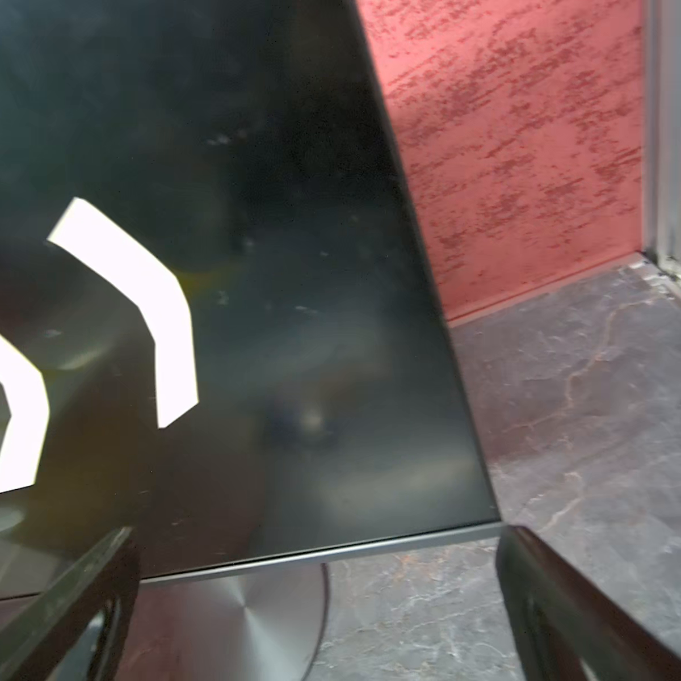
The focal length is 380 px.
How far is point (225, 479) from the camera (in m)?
0.21
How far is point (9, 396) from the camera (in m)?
0.17
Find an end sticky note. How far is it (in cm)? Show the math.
Location: (152, 319)
Edges: (77, 198), (197, 403)
Size in the image = √((197 - 77)² + (403 - 198)²) = 238 px
Physical size ≈ 8.6 cm
Depth = focal length · physical size / size in the image = 380 · 8.6 / 238 = 13.7 cm
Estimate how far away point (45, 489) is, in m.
0.22
